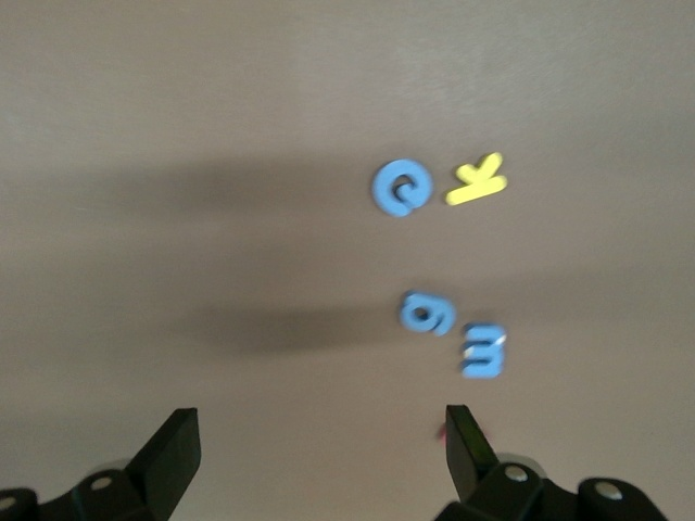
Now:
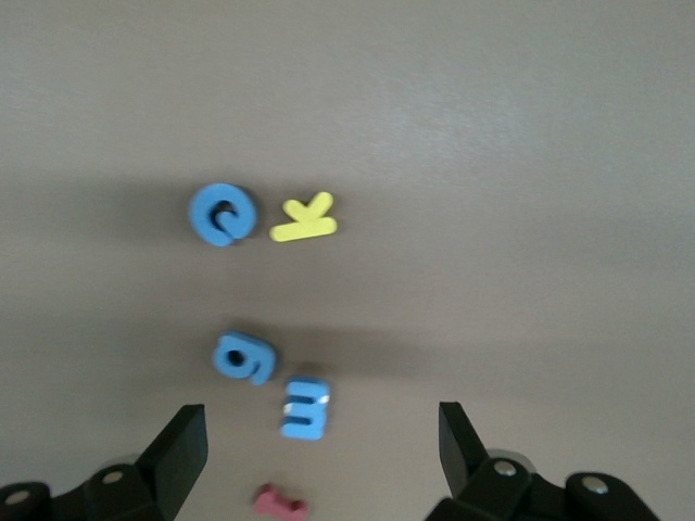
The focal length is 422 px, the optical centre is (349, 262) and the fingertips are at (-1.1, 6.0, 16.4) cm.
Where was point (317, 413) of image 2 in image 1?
[495, 353]
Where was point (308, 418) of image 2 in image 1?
[487, 358]
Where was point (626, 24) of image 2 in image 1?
out of view
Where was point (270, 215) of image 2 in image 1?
[445, 182]
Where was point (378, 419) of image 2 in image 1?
[549, 352]
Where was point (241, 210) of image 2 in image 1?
[419, 180]
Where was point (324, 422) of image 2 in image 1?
[501, 361]
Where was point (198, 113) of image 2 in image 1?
[374, 98]
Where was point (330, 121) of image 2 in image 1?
[491, 85]
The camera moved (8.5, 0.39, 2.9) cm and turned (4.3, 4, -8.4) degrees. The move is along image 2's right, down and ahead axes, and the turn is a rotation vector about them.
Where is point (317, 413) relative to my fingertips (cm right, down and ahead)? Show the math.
Match in image 1: (495, 353)
Lens distortion: small
With the camera's turn undone = (495, 353) rotated by (-4.3, -4, 8.4) degrees = (448, 403)
Parallax in x = 448 − 317 = 131 px
Pixels from centre = 448 − 349 = 99 px
Depth = (focal length × move right − pixels from centre × move ahead) ÷ parallax = (422 × 8.5 − 99 × 2.9) ÷ 131 = (3587 − 287.1) ÷ 131 = 3299.9 ÷ 131 = 25.2 cm
Right of the camera = (x − centre x) × depth ÷ focal length = (317 − 349) × 25.2 ÷ 422 = -1.9 cm
Down from the camera = (y − centre y) × depth ÷ focal length = (413 − 262) × 25.2 ÷ 422 = 9.0 cm
From the fingertips = (right, down, depth) − fingertips = (-1.9, 9.0, 25.2) − (-1.1, 6.0, 16.4) = (-0.8, 3.0, 8.8) cm
Is that point where the fingertips would close? no
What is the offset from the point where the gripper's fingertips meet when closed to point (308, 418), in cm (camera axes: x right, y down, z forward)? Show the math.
Match in image 1: (487, 358)
Lens distortion: small
With the camera's turn undone = (487, 358) rotated by (-4.3, -4, 8.4) degrees = (440, 407)
Parallax in x = 440 − 308 = 132 px
Pixels from centre = 440 − 349 = 91 px
Depth = (focal length × move right − pixels from centre × move ahead) ÷ parallax = (422 × 8.5 − 91 × 2.9) ÷ 132 = (3587 − 263.9) ÷ 132 = 3323.1 ÷ 132 = 25.2 cm
Right of the camera = (x − centre x) × depth ÷ focal length = (308 − 349) × 25.2 ÷ 422 = -2.4 cm
Down from the camera = (y − centre y) × depth ÷ focal length = (418 − 262) × 25.2 ÷ 422 = 9.3 cm
From the fingertips = (right, down, depth) − fingertips = (-2.4, 9.3, 25.2) − (-1.1, 6.0, 16.4) = (-1.3, 3.3, 8.8) cm
Is that point where the fingertips would close? no
